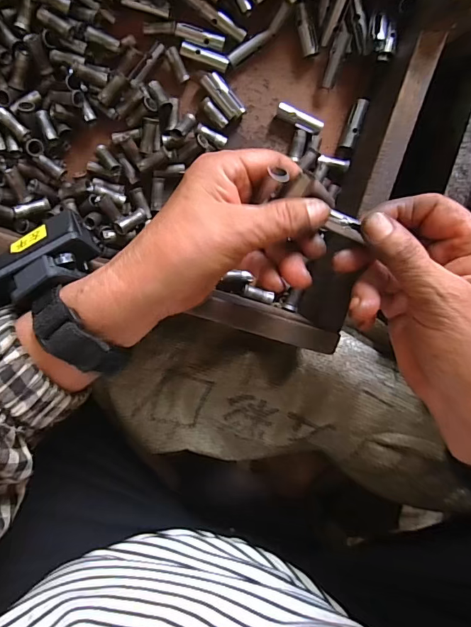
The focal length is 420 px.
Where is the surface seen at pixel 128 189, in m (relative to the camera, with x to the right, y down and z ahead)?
(-0.083, -0.096, 0.306)

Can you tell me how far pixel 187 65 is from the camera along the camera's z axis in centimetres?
29.7

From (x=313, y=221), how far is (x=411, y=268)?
5.6 centimetres

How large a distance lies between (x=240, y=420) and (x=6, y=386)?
0.195 meters

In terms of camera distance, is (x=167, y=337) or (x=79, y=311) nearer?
(x=79, y=311)

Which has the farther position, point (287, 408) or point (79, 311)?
point (287, 408)

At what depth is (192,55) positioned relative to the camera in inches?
11.37

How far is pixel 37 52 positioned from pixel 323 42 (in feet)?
0.680

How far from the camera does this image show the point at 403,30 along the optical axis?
0.285m

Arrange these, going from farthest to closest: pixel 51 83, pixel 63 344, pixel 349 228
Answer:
1. pixel 51 83
2. pixel 349 228
3. pixel 63 344

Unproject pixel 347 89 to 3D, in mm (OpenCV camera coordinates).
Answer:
(85, -173, 314)

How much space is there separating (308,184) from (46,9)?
0.217m

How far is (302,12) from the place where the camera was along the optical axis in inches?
11.40

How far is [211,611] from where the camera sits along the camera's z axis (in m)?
0.276

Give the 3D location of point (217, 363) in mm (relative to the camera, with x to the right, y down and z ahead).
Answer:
(-16, 40, 348)

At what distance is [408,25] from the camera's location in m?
0.281

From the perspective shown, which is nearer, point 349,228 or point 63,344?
point 63,344

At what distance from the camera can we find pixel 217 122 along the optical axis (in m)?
0.302

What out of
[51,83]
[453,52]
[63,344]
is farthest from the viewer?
[453,52]

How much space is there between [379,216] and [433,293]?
0.052 m

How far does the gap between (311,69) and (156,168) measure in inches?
5.57

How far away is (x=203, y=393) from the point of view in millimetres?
349

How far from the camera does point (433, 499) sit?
39.2 centimetres
